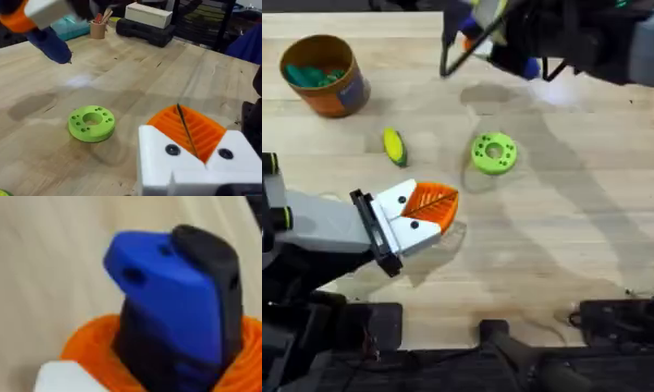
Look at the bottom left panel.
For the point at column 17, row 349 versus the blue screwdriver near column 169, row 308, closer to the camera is the blue screwdriver near column 169, row 308.
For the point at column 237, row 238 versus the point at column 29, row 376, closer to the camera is the point at column 29, row 376.
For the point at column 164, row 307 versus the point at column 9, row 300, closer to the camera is the point at column 164, row 307.
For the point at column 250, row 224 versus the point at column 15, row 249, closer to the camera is the point at column 15, row 249.
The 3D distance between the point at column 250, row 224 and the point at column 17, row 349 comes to 28.5 cm.
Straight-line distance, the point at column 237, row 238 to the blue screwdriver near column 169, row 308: 35.9 cm.
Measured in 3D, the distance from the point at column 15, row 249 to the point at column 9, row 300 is 4.1 cm.
